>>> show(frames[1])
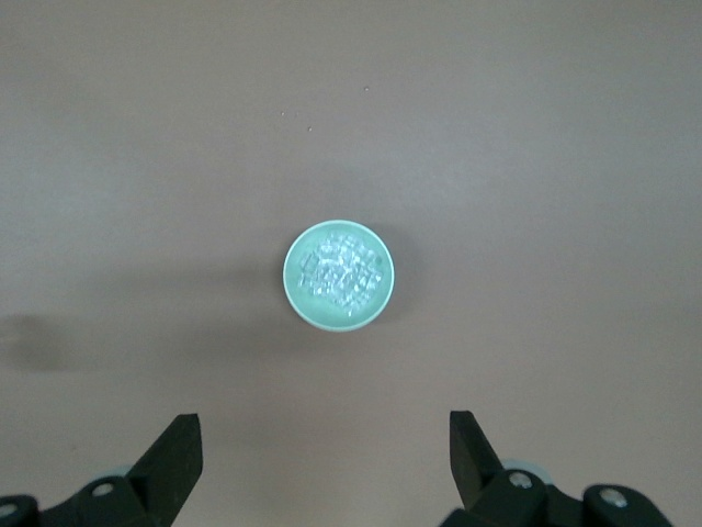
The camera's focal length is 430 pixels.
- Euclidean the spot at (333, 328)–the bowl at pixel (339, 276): 6.6 centimetres
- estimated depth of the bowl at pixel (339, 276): 54.3 centimetres
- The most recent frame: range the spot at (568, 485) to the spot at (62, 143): 83.9 centimetres
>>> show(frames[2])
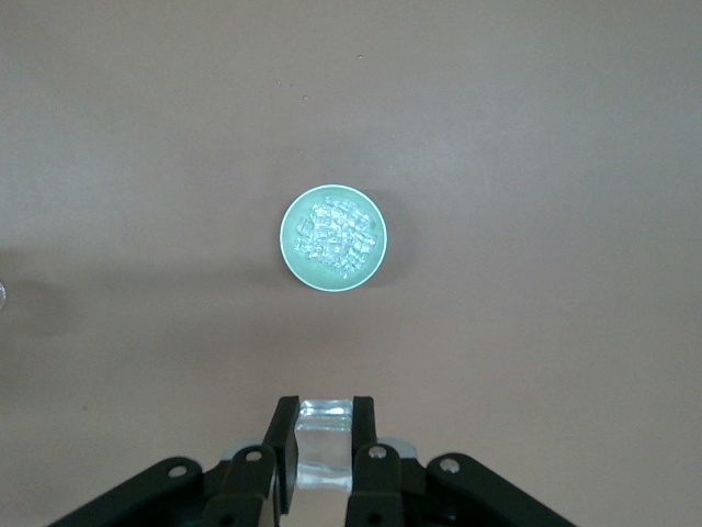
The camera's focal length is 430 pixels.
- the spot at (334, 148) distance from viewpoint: 56.8 centimetres
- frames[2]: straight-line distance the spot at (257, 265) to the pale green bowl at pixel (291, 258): 6.8 centimetres
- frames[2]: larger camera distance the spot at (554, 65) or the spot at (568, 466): the spot at (568, 466)
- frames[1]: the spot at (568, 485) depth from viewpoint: 60.1 centimetres
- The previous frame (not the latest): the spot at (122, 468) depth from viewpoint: 60.8 centimetres
